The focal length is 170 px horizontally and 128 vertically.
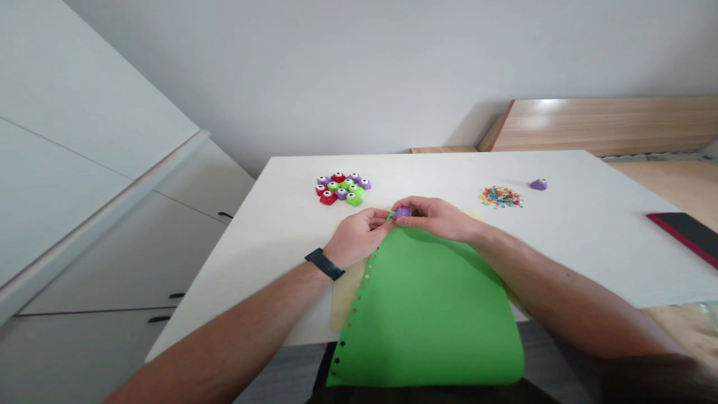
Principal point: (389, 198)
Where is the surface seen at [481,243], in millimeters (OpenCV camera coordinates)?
(129, 83, 245)

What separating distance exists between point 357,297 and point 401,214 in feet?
0.575

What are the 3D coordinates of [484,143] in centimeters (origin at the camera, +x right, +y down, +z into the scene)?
(54.0, -41.5, 98.8)

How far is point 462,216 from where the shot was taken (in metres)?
0.255

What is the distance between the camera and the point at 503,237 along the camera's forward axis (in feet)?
0.764

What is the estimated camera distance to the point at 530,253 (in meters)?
0.226

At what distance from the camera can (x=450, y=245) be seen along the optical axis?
0.312 metres

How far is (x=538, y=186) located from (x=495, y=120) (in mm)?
700

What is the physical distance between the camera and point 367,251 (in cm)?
24.9

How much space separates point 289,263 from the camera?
0.275 m

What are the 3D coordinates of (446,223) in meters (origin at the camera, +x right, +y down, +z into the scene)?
(0.081, 0.046, 0.245)

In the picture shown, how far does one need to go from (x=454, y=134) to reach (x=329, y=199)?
919 millimetres

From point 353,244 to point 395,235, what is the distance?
0.099 meters

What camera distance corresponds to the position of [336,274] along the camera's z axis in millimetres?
235

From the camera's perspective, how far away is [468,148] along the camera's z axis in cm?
109.5

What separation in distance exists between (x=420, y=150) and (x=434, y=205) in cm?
88.2

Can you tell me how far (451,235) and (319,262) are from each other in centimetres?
18.3

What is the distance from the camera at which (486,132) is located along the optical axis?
0.951 metres
